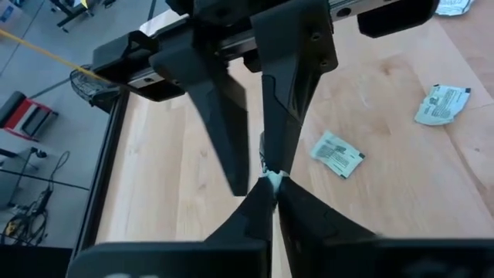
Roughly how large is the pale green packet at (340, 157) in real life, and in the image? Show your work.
Real size ≈ 5.0 cm
Endpoints: (318, 142), (355, 167)
Size in the image = √((355 − 318)² + (167 − 142)²) = 45 px
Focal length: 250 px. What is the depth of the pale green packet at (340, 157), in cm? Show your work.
Distance = focal length × real size / size in the image = 250 × 5.0 / 45 = 27.8 cm
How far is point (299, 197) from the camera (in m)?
0.084
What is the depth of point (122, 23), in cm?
291.0
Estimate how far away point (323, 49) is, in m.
0.124
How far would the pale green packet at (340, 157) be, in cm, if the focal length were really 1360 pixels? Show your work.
Distance = focal length × real size / size in the image = 1360 × 5.0 / 45 = 151.1 cm
